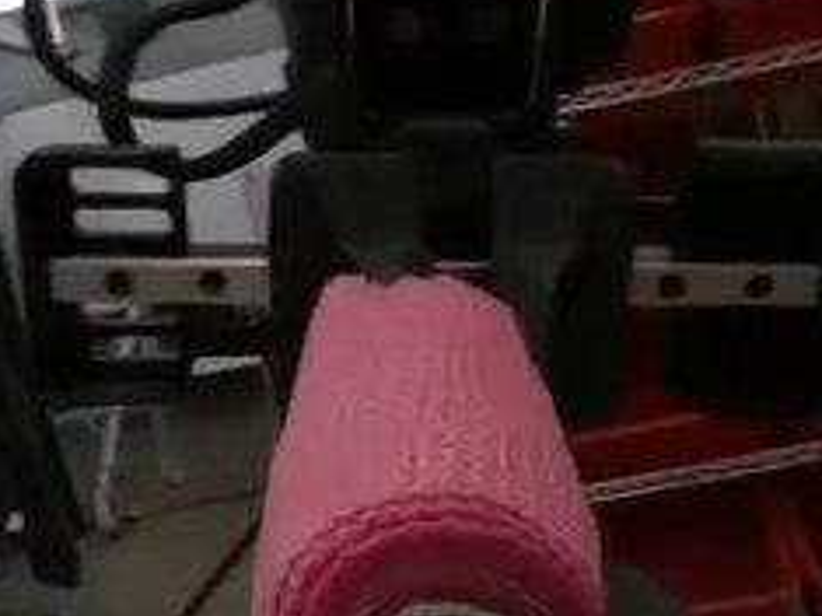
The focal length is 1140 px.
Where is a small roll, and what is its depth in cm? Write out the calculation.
Location: (428, 519)
Endpoints: (256, 568), (604, 598)
Apparent size = √((604 − 256)² + (598 − 568)²) = 349 px
Real size ≈ 3.0 cm
Distance = focal length × real size / apparent size = 1140 × 3.0 / 349 = 9.8 cm
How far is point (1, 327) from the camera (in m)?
4.584
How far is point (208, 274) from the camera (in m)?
0.250
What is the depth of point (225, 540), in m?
4.463
